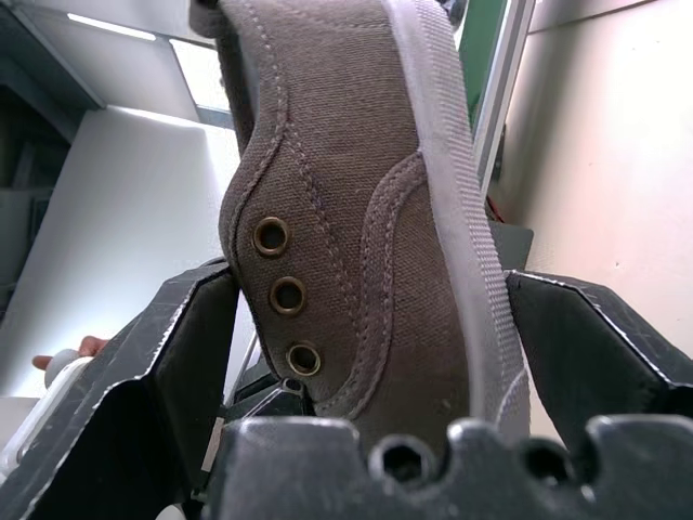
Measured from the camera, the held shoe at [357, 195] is 92 millimetres away.
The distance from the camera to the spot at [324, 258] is 91 millimetres.
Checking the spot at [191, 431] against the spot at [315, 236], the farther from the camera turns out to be the spot at [315, 236].
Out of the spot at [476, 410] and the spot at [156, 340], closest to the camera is the spot at [156, 340].
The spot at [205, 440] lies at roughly 74 millimetres from the camera.
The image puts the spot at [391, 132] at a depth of 92 millimetres.
